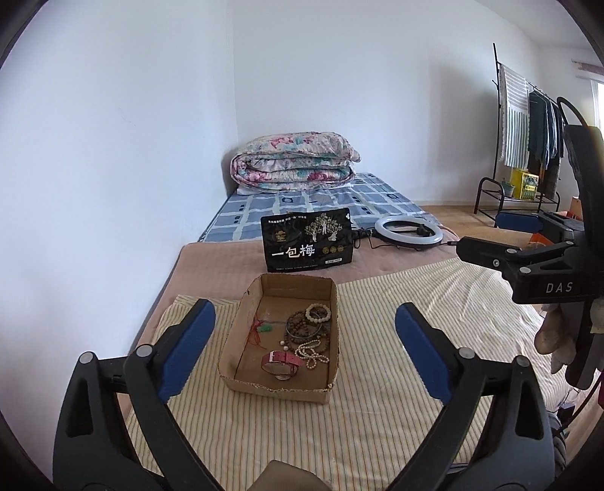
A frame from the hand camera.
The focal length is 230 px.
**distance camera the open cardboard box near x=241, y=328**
0.393 meters

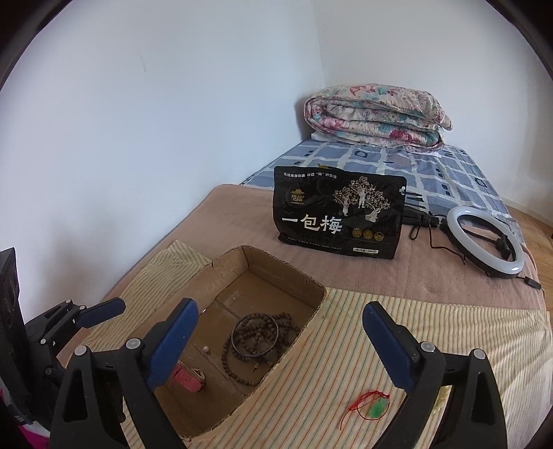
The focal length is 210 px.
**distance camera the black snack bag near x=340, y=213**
0.361 meters

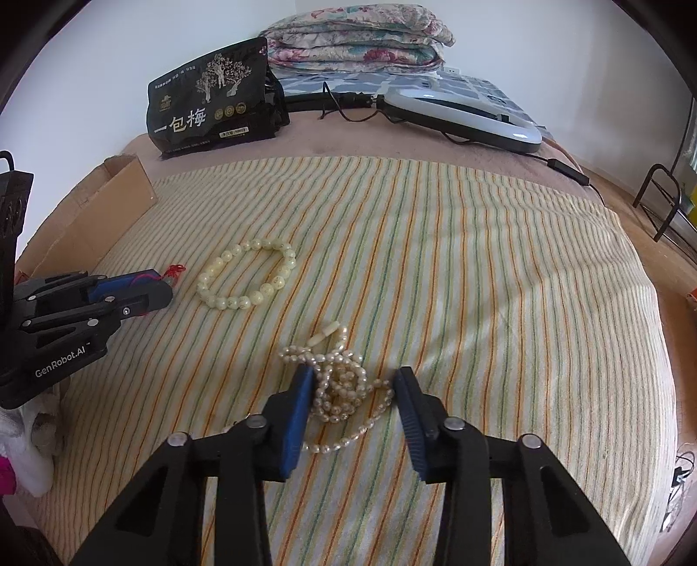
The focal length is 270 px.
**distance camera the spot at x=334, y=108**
0.356 meters

